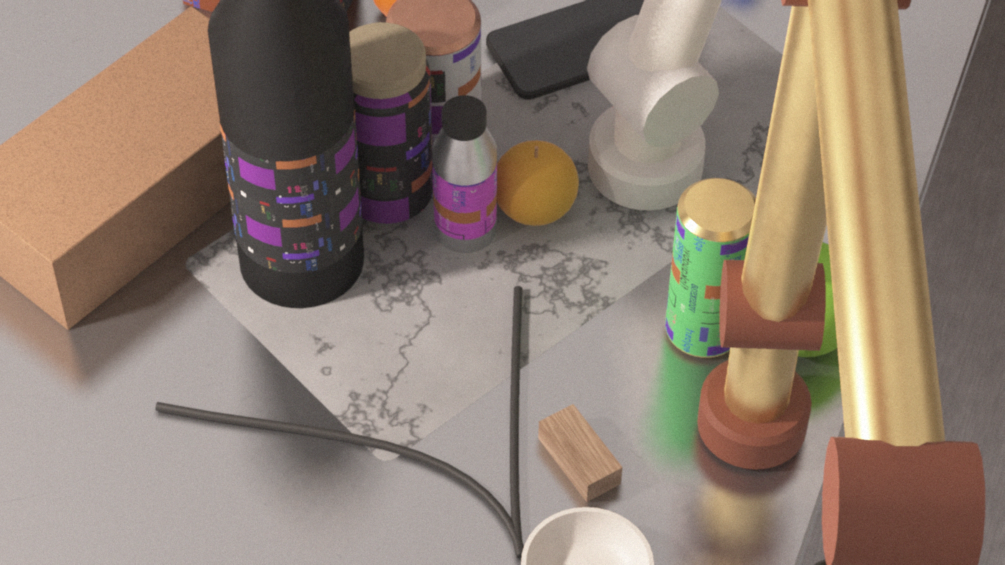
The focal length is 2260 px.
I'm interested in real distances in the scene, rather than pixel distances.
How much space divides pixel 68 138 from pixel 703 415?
1.564 feet

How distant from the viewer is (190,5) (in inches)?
68.75

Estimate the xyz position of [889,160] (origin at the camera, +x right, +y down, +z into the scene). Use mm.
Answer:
(173, -55, 1015)

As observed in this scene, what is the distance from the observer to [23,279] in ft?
5.101

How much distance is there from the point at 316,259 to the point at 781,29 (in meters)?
0.436

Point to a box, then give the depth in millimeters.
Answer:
(113, 173), 1544 millimeters

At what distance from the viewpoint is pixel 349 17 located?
1.741m

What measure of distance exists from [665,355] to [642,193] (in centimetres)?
12.8

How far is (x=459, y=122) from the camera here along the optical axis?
1508 millimetres

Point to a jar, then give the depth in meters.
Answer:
(392, 121), 1.523 meters

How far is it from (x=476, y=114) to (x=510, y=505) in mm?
262

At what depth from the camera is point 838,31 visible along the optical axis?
3.455 feet

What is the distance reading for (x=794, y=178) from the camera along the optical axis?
1240 millimetres

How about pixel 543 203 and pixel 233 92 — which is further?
pixel 543 203

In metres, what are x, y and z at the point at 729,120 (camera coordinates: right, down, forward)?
(0.168, -0.121, 1.678)

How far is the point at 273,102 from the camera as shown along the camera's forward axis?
1401mm

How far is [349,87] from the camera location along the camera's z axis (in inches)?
56.67

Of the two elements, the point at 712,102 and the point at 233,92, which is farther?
the point at 712,102

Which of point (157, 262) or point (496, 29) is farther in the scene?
point (496, 29)
